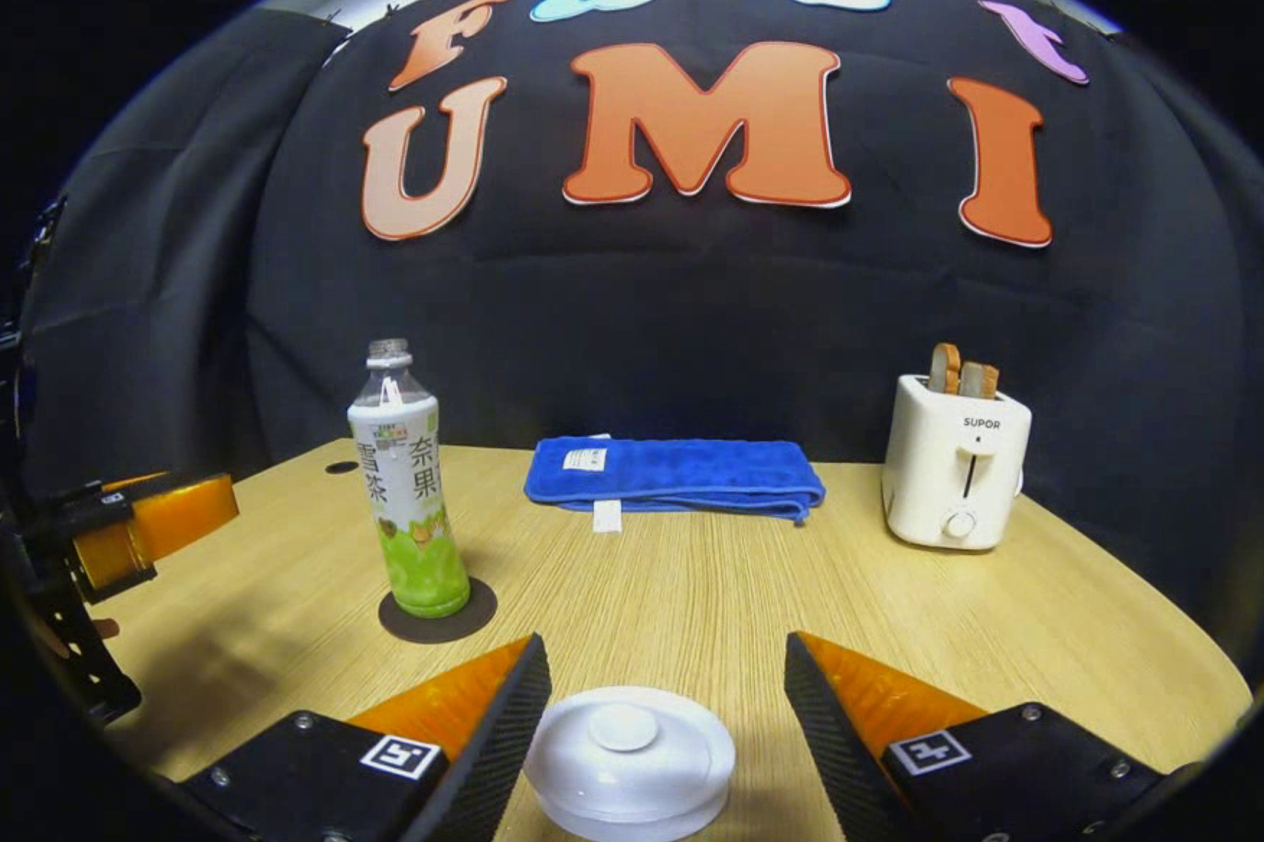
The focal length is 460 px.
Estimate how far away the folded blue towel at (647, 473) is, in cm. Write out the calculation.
Actual size ≈ 37.1 cm
Edge pixels: (529, 467), (822, 484)
Size in the image = √((822 - 529)² + (484 - 467)²) = 293 px
Depth = focal length · actual size / size in the image = 460 · 37.1 / 293 = 58.2 cm
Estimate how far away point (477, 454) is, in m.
0.708
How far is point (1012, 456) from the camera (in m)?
0.341
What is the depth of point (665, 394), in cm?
64.9
